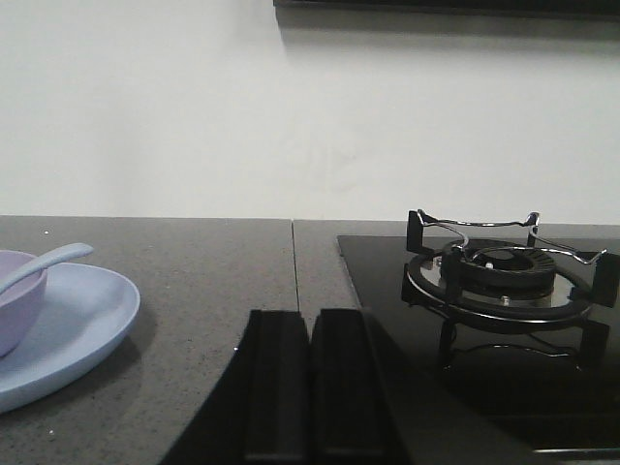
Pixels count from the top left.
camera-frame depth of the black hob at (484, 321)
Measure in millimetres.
Looking through the camera, the black hob at (484, 321) is about 401 mm away.
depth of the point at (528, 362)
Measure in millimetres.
Looking through the camera, the point at (528, 362) is about 345 mm away.
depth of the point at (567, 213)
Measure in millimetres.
Looking through the camera, the point at (567, 213) is about 754 mm away.
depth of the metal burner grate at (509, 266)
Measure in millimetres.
Looking through the camera, the metal burner grate at (509, 266) is about 472 mm away.
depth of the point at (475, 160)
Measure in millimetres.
Looking through the camera, the point at (475, 160) is about 722 mm away.
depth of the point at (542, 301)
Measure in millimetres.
Looking through the camera, the point at (542, 301) is about 426 mm away.
